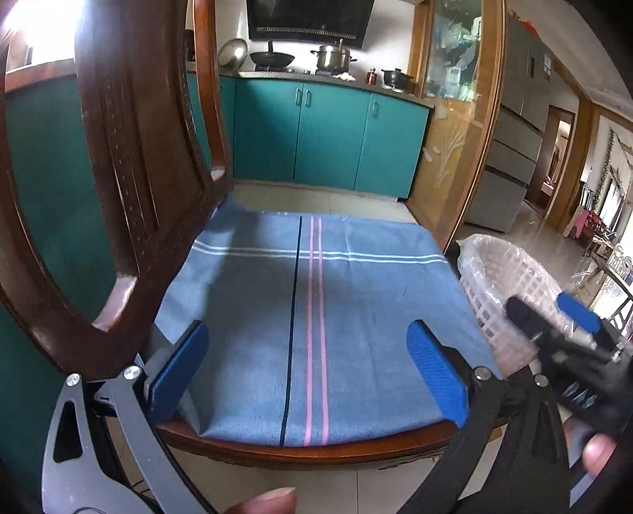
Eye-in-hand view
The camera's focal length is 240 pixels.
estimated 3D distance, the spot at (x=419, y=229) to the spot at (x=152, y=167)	45 cm.
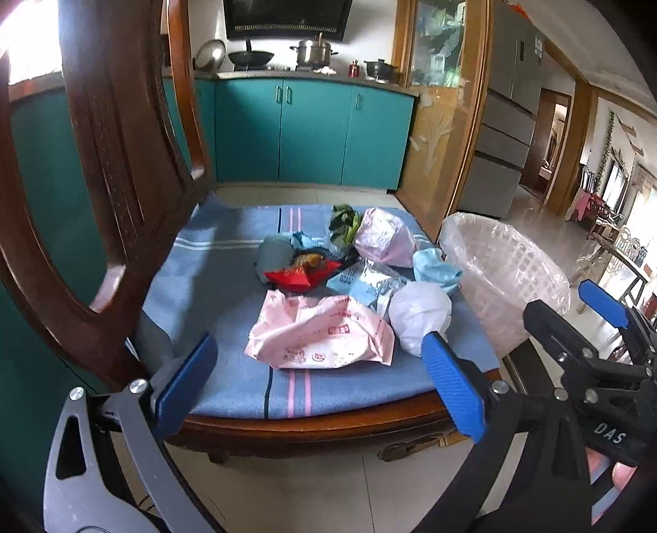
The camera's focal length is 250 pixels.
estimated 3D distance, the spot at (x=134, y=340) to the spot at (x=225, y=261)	19 cm.
